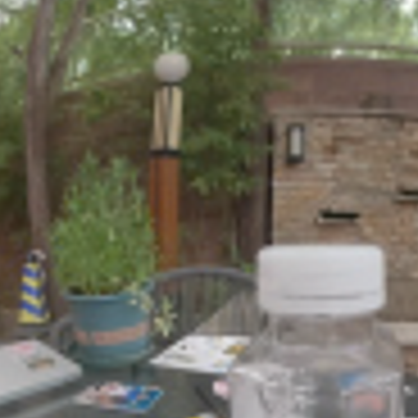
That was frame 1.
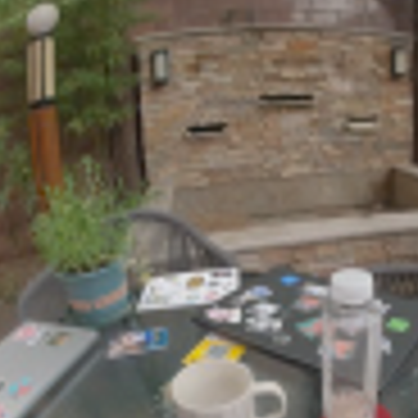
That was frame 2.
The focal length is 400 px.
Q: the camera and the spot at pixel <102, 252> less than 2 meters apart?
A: yes
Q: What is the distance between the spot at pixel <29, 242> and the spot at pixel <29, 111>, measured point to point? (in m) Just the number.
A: 1.5
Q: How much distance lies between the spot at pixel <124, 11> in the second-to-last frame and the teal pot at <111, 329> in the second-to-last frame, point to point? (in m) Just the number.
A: 3.3
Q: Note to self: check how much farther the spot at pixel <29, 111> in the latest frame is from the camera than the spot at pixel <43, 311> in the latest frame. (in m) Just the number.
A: 1.4
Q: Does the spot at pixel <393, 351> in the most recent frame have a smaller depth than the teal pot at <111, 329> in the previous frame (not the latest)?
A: yes
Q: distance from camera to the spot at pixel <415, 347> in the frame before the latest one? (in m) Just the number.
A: 1.5
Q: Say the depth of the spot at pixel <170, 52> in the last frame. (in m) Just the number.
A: 3.4
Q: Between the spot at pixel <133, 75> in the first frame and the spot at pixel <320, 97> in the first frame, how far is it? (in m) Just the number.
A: 1.6
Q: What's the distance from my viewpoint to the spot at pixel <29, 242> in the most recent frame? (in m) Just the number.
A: 3.5
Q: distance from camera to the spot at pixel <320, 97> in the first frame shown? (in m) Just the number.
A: 3.4
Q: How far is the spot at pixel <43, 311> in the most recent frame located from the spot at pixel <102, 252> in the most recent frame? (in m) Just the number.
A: 0.4
